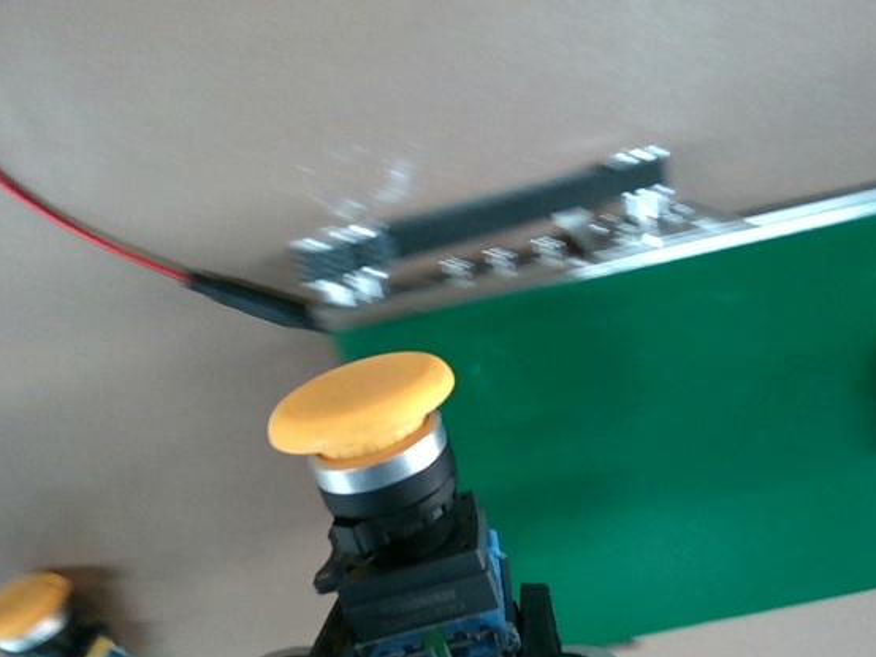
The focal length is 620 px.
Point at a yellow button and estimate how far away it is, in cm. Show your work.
Position in the image: (361, 407)
Endpoints: (273, 443), (452, 372)
Apparent span = √((452 − 273)² + (443 − 372)²) = 193 px
Actual span ≈ 3.9 cm
Distance from the camera = focal length × actual span ÷ apparent span = 620 × 3.9 ÷ 193 = 12.5 cm
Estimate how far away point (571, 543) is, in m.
0.220
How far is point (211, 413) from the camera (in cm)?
27.1
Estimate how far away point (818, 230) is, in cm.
17.8
